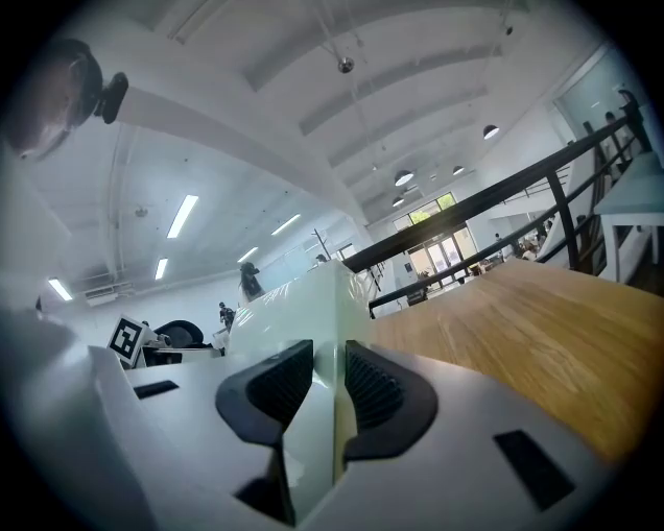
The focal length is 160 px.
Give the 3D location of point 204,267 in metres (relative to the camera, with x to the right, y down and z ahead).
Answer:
(-4.964, 0.086, 5.139)

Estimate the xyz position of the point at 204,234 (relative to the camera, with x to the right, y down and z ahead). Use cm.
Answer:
(-399.1, -97.9, 408.1)

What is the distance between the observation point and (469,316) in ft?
1.056

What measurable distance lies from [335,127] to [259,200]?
2.959 m

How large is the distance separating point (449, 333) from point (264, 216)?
19.830ft

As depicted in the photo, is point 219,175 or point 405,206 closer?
point 219,175

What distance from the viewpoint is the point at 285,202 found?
17.086 ft

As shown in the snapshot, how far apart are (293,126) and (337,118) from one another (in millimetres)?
1006

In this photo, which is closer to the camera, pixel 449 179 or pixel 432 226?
pixel 432 226

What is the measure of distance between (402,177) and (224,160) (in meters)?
4.060

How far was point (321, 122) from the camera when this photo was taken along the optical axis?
2.598m

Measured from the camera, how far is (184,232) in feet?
11.136

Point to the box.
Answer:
[301, 311]

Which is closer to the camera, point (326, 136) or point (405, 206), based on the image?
point (326, 136)

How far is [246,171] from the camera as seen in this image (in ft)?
10.018

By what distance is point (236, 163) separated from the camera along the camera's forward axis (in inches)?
105.02

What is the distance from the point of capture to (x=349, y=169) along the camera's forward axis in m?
4.724

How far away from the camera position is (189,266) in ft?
14.883
